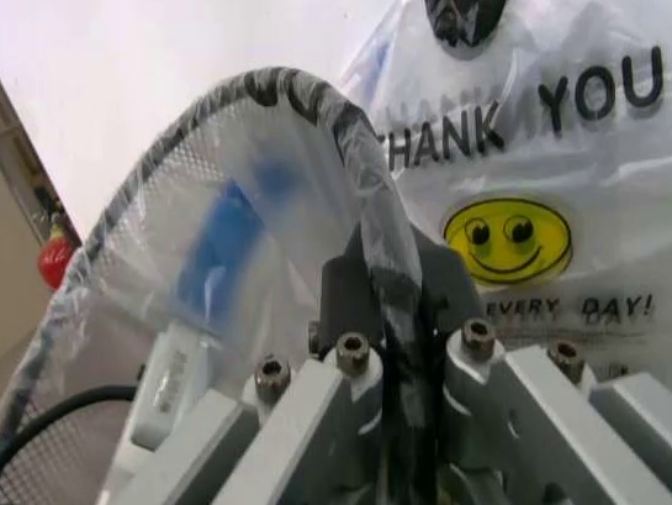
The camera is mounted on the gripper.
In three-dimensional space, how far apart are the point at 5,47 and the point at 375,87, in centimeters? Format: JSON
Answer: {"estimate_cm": 65.9}
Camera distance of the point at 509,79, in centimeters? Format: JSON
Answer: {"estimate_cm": 31.3}
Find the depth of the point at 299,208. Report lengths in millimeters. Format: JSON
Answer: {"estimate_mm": 169}
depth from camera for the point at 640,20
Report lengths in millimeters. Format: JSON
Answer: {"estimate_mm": 275}
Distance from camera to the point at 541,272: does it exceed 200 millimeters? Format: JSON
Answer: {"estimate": true}
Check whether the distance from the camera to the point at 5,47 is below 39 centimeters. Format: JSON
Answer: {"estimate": false}
